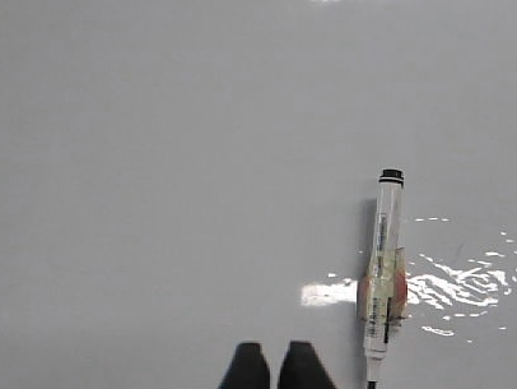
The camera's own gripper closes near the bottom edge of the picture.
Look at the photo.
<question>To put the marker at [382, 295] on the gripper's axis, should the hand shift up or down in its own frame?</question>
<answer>Down</answer>
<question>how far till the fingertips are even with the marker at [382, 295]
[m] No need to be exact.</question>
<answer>0.24 m</answer>
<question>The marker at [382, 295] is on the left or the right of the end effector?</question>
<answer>Right</answer>
